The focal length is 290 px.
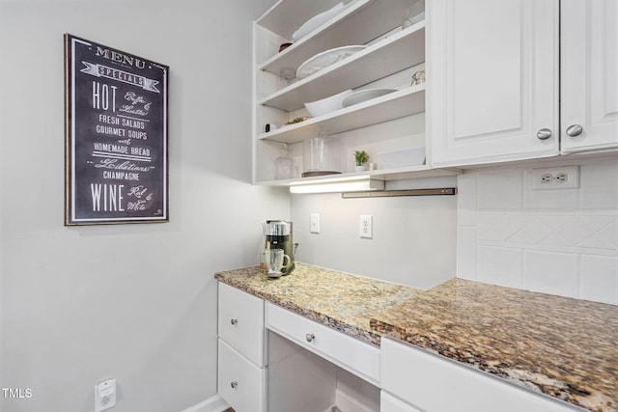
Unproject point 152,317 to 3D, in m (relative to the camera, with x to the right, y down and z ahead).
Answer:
(-0.79, 0.57, 1.48)

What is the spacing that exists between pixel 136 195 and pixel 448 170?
1394mm

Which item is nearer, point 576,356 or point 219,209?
point 576,356

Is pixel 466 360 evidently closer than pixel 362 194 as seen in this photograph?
Yes

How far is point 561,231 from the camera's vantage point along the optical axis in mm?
1013

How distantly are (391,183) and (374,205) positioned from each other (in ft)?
0.49

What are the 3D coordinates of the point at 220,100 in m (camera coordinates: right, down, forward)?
(-0.52, -0.62, 1.73)

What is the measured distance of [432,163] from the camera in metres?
1.04

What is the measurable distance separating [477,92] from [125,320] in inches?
68.8

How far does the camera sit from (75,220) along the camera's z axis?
1241 mm

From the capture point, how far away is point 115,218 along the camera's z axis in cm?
134

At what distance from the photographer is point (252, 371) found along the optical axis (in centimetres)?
140

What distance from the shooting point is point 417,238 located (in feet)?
4.54

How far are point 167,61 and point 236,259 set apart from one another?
1153mm

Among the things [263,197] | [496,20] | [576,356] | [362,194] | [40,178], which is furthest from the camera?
[263,197]

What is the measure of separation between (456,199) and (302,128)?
860mm

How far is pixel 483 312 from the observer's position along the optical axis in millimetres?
874

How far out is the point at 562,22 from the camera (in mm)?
781

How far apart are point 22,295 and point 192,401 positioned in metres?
0.99

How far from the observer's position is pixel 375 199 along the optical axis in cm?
156

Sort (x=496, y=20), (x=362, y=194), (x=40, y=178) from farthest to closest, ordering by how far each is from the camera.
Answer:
(x=362, y=194) > (x=40, y=178) > (x=496, y=20)

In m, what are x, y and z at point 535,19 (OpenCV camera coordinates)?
(0.64, -0.52, 0.82)

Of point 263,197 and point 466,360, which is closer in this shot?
point 466,360
